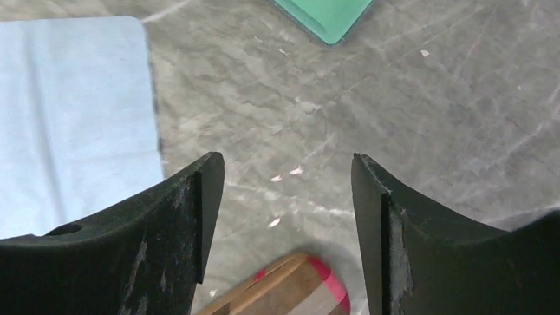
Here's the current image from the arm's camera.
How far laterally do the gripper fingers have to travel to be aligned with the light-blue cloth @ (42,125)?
15.5 centimetres left
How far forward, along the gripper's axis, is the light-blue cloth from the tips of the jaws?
6.1 centimetres
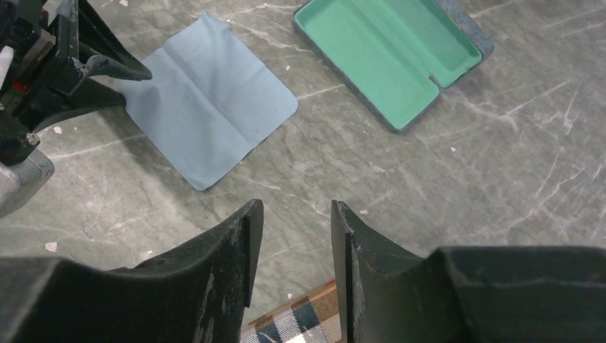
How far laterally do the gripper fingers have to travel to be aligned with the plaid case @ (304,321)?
0.2 centimetres right
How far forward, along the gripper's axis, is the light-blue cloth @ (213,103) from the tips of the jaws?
16.4 centimetres
